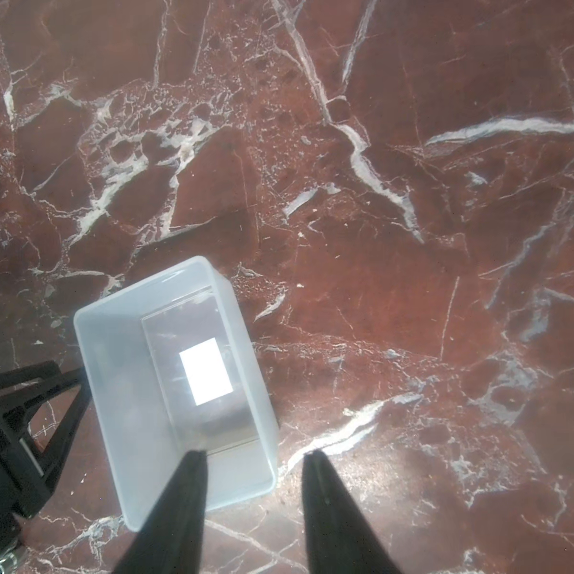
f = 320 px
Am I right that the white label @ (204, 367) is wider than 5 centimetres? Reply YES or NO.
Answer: NO
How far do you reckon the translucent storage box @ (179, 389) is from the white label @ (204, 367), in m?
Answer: roughly 0.030 metres
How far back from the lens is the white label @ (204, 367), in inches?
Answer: roughly 11.1 inches
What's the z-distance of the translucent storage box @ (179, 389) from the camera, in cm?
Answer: roughly 28.6 centimetres
